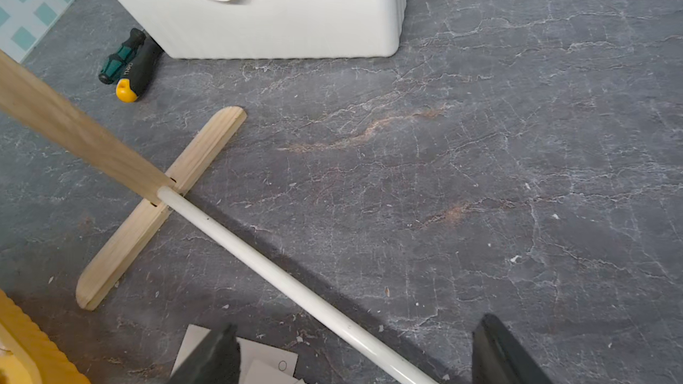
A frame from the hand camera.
1. Locate the white rod and estimate the distance from the camera (cm). Don't guess: give "n/a" if it isn't shown.
290,289, 28 centimeters
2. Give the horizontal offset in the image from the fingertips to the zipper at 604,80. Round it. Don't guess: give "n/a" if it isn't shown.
n/a
